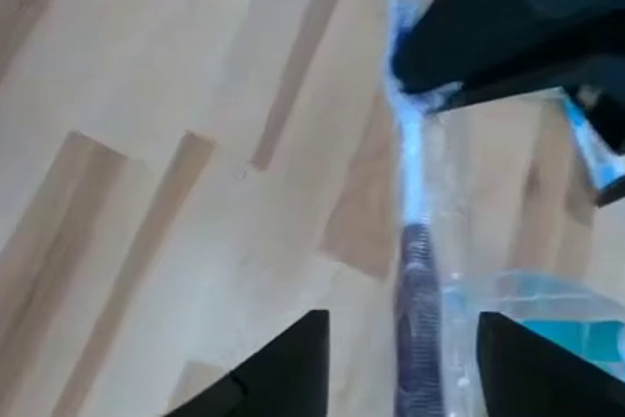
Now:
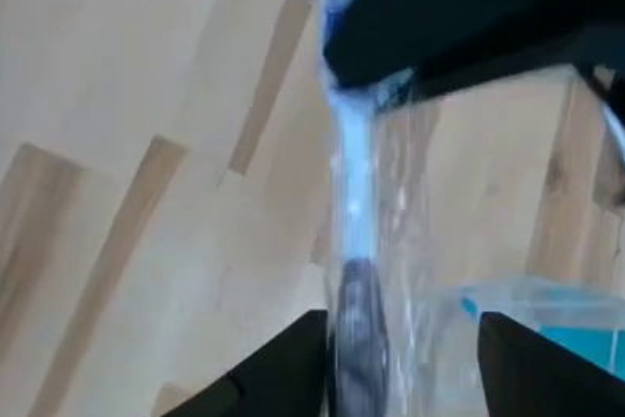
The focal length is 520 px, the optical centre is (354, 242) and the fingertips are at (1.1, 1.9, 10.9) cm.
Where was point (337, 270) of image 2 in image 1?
[397, 233]
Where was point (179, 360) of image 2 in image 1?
[203, 338]
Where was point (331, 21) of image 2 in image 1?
[400, 39]
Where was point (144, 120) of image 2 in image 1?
[178, 116]
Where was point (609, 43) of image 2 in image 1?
[606, 70]
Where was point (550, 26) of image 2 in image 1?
[557, 55]
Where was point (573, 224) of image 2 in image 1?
[548, 227]
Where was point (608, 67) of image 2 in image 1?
[591, 91]
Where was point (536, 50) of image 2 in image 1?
[548, 72]
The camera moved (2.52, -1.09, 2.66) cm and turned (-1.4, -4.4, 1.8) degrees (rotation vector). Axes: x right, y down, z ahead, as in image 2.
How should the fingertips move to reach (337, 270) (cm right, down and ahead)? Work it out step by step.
Same point in image 1: (397, 233)
Lens distortion: small
With the camera's turn undone = (397, 233) rotated by (1.4, 4.4, -1.8) degrees = (437, 218)
Parallax in x = 437 − 337 = 100 px
Pixels from centre = 437 − 354 = 83 px
Depth = (focal length × move right − pixels from centre × move ahead) ÷ parallax = (520 × 2.52 − 83 × 2.66) ÷ 100 = (1310.4 − 220.78) ÷ 100 = 1089.62 ÷ 100 = 10.9 cm
Right of the camera = (x − centre x) × depth ÷ focal length = (337 − 354) × 10.9 ÷ 520 = -0.4 cm
Down from the camera = (y − centre y) × depth ÷ focal length = (270 − 242) × 10.9 ÷ 520 = 0.6 cm
Offset = (right, down, depth) − fingertips = (-0.4, 0.6, 10.9) − (1.1, 1.9, 10.9) = (-1.5, -1.3, 0.0) cm
Is that point where the fingertips would close? maybe
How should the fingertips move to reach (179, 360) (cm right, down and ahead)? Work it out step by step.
Same point in image 1: (203, 338)
Lens distortion: small
With the camera's turn undone = (203, 338) rotated by (1.4, 4.4, -1.8) degrees = (249, 327)
Parallax in x = 249 − 179 = 70 px
Pixels from centre = 249 − 354 = -105 px
Depth = (focal length × move right − pixels from centre × move ahead) ÷ parallax = (520 × 2.52 − (-105) × 2.66) ÷ 70 = (1310.4 − (-279.3)) ÷ 70 = 1589.7 ÷ 70 = 22.7 cm
Right of the camera = (x − centre x) × depth ÷ focal length = (179 − 354) × 22.7 ÷ 520 = -7.6 cm
Down from the camera = (y − centre y) × depth ÷ focal length = (360 − 242) × 22.7 ÷ 520 = 5.2 cm
Offset = (right, down, depth) − fingertips = (-7.6, 5.2, 22.7) − (1.1, 1.9, 10.9) = (-8.7, 3.3, 11.8) cm
Is that point where the fingertips would close? no
